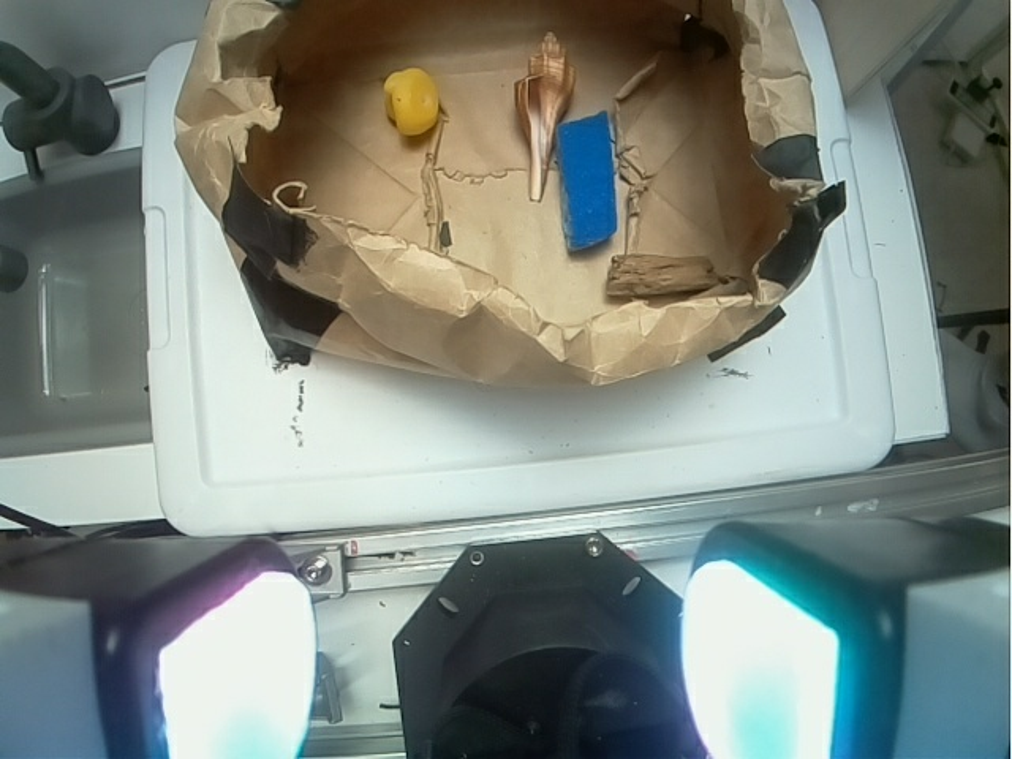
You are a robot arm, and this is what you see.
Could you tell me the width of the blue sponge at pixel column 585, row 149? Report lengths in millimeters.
Just about 28 mm.

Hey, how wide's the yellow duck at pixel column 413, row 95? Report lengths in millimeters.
About 29 mm.

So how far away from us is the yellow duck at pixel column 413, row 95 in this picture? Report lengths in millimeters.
It's about 273 mm away.

